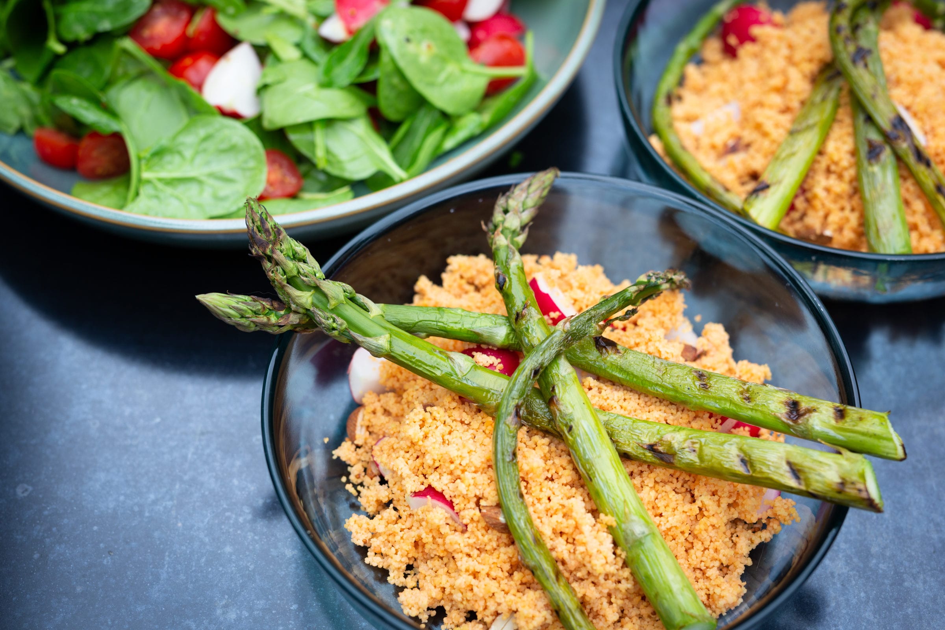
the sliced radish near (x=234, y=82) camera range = 30.6 cm
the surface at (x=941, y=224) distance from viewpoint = 27.2 cm
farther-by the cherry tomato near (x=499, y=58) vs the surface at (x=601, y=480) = 9.7 cm
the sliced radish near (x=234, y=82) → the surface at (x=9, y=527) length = 15.0 cm
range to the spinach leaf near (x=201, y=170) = 28.8 cm
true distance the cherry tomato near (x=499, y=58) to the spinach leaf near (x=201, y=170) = 10.3 cm
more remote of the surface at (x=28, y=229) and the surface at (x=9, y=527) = The surface at (x=28, y=229)
